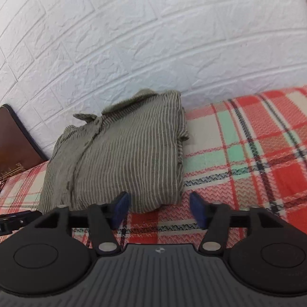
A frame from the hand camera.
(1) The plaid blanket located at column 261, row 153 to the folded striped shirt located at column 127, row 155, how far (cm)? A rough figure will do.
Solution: 15cm
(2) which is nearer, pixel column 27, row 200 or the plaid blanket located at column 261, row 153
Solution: the plaid blanket located at column 261, row 153
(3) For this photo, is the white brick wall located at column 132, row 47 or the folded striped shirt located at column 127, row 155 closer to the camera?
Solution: the folded striped shirt
